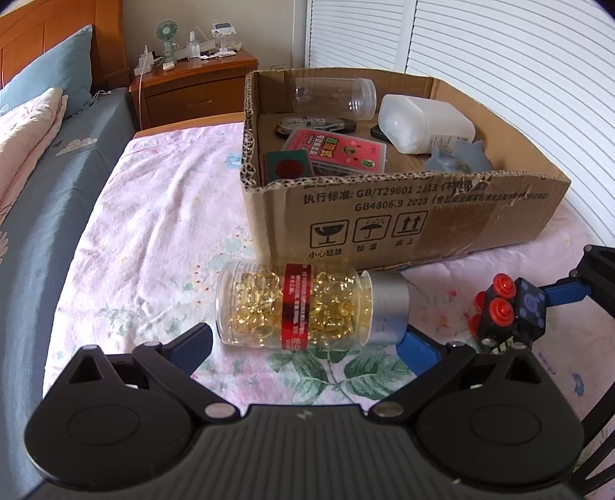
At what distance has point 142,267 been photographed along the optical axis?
0.606 ft

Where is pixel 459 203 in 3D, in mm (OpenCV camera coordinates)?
(90, -32, 147)

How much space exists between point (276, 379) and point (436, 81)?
389mm

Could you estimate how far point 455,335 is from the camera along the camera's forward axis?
15.8 cm

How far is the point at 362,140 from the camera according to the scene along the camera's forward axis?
0.789 ft

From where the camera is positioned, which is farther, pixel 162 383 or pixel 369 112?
pixel 369 112

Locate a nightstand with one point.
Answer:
(192, 89)

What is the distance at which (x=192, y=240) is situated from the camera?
20.2cm

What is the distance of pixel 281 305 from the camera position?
0.128 meters

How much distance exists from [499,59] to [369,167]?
18.61 inches

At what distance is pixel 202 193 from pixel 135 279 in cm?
9.8

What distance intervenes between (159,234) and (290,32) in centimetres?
139.7

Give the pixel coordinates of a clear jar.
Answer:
(334, 100)

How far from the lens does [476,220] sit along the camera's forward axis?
0.162 m

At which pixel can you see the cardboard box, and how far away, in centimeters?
(422,230), 16.0 centimeters

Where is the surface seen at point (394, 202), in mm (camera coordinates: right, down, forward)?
(45, -28, 138)

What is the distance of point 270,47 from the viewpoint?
3.655 feet

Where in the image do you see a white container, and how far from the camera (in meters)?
[422, 122], 0.215 meters

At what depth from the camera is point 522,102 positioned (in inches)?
14.02

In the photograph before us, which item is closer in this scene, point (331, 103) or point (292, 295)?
point (292, 295)

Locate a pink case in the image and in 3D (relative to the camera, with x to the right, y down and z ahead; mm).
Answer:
(338,150), at (29, -91, 228)

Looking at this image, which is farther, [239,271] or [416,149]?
[416,149]
